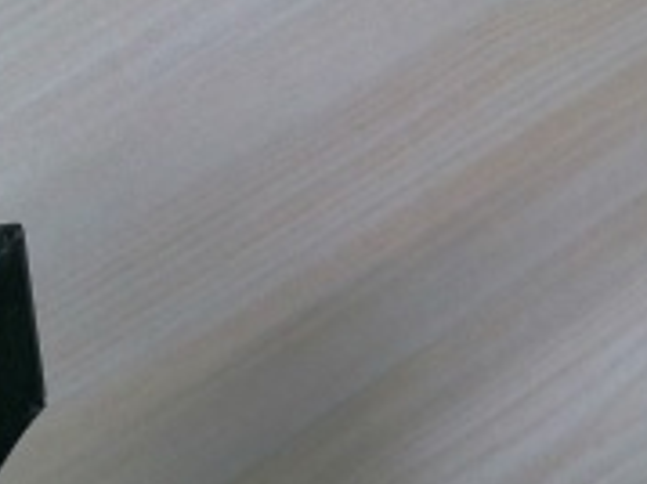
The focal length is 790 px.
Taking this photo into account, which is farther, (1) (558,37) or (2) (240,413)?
(1) (558,37)

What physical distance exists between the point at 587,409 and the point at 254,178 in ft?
0.300

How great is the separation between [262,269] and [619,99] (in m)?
0.097

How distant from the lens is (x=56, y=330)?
0.168m

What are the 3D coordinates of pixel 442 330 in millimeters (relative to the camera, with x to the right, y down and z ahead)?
(27, 20, 175)

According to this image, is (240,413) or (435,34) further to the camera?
(435,34)

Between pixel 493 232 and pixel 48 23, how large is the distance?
11.2cm

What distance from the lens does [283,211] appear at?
177 mm

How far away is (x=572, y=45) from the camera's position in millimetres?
191

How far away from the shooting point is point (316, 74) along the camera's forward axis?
0.184 m

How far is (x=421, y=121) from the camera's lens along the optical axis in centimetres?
18.4

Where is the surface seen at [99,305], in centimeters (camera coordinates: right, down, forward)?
(-4.7, 1.4, 17.0)

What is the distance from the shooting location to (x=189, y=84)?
181 mm

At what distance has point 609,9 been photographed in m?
0.194

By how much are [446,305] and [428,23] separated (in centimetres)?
6.8

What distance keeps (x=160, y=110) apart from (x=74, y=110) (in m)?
0.019

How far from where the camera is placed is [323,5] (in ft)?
0.615

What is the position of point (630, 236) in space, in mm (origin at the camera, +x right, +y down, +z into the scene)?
(73, -1, 183)

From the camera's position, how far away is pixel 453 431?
0.171 m
